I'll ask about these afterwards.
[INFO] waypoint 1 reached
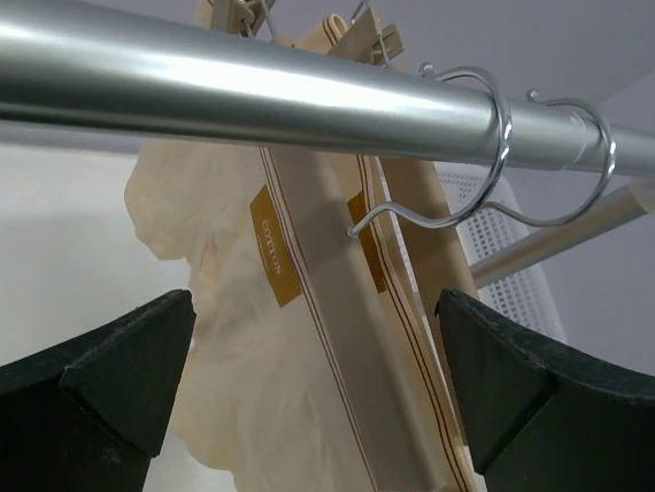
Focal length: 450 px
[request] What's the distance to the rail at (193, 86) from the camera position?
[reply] 7.6 cm
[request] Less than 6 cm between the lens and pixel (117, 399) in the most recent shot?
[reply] no
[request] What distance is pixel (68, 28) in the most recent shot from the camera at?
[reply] 6.7 cm
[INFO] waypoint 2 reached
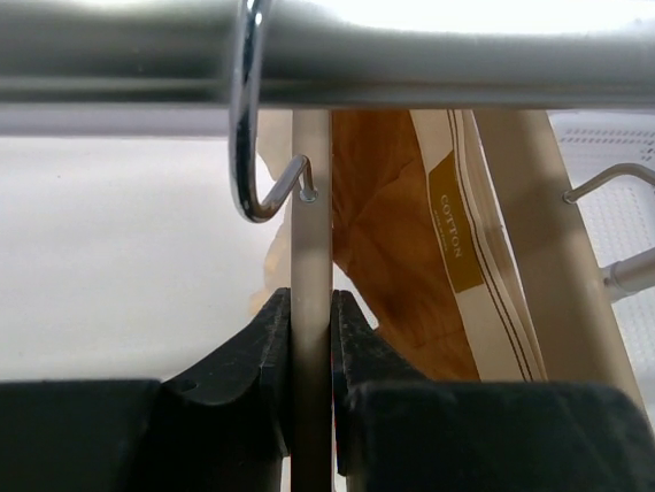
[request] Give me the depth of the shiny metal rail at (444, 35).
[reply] 6.9 cm
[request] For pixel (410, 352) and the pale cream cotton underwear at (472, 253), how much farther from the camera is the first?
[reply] 6.8 cm
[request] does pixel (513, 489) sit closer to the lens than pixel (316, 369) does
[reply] yes
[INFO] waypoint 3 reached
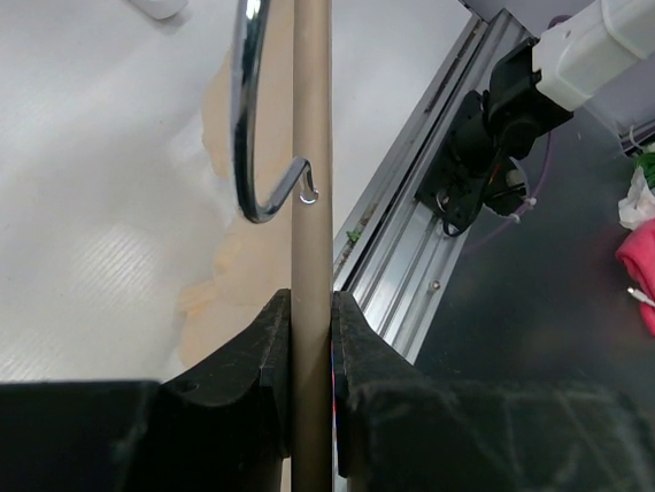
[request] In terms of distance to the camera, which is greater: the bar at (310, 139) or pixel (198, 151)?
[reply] pixel (198, 151)
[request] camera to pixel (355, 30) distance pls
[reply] 53.7 cm
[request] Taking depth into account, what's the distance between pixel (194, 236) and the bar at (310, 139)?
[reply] 28.3 cm
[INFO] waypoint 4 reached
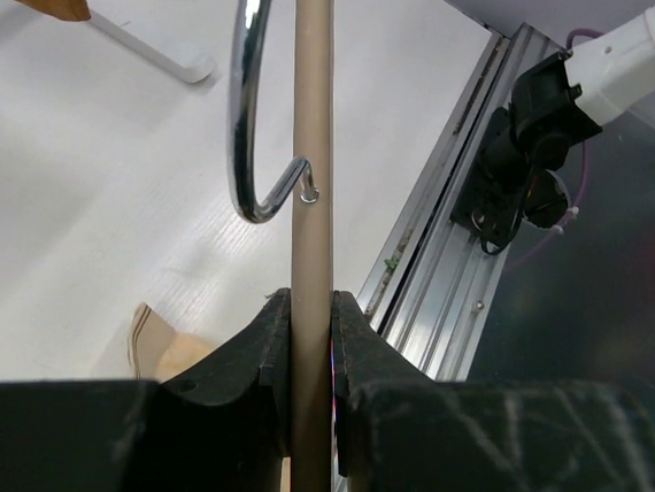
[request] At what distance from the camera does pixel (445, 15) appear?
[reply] 64.2 cm
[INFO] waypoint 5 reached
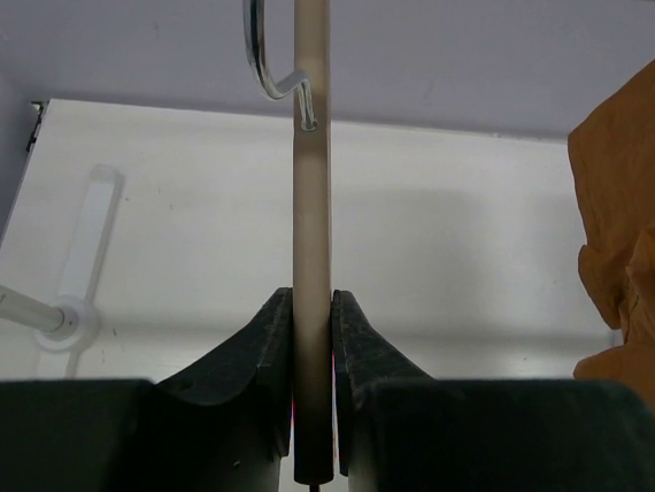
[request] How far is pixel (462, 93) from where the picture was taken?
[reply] 52.7 cm
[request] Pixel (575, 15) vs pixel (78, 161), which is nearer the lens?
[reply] pixel (575, 15)
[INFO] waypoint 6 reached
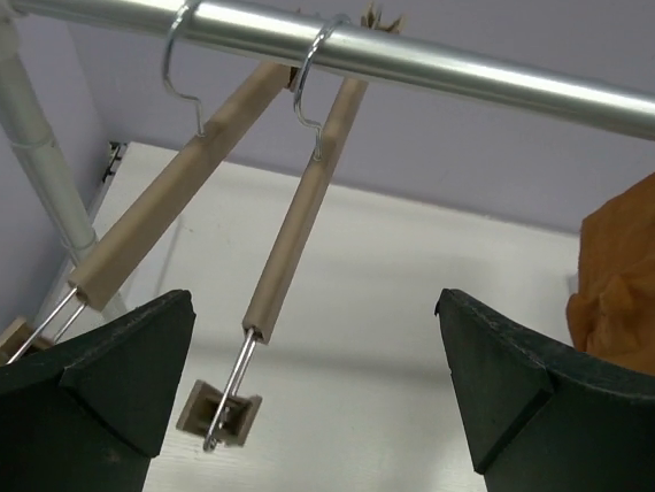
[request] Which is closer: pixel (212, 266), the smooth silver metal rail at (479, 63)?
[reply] the smooth silver metal rail at (479, 63)
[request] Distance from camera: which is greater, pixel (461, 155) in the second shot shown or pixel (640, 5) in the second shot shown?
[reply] pixel (461, 155) in the second shot shown
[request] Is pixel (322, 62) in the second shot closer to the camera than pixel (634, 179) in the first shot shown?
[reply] yes
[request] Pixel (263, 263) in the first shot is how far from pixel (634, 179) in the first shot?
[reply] 20.3 cm
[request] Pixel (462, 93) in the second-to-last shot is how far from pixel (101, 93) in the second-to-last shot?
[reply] 44.9 cm
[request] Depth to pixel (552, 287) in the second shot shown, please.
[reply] 13.5 cm
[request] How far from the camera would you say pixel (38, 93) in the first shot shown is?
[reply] 6.6 cm
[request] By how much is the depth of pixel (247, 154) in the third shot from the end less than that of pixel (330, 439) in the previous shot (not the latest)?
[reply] 3.2 cm
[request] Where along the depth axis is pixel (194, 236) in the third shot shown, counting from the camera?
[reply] 38.1 cm
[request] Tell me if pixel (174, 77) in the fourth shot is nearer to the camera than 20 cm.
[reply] no
